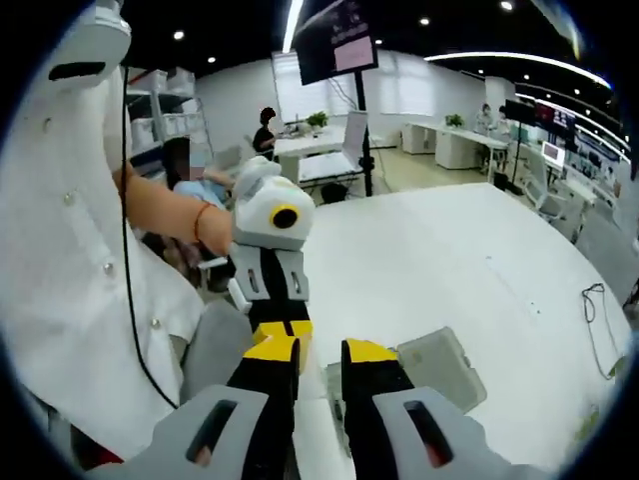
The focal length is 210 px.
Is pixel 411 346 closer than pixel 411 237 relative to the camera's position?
Yes

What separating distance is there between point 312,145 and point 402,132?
3295 mm

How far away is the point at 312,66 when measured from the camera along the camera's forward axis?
755mm

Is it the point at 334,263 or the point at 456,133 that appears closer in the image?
the point at 334,263

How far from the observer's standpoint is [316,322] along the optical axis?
411 millimetres

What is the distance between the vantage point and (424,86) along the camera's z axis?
3706 millimetres

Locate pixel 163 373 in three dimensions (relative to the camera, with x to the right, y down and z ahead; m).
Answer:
(-0.171, 0.139, 0.149)

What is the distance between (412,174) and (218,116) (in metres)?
4.33

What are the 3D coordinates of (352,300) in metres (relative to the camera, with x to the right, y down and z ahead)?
(0.071, 0.120, 0.444)

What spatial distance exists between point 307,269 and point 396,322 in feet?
0.87

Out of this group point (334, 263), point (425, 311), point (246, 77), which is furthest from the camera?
point (246, 77)

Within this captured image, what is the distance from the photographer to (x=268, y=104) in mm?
3896

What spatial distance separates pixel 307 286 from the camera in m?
0.21

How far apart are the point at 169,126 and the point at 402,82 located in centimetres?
498.6

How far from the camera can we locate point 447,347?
286 mm

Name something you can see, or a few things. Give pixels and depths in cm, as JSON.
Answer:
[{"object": "lid", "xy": [445, 366], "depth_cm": 26.0}]

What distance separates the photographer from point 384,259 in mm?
533

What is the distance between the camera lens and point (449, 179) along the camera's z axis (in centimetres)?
280.6
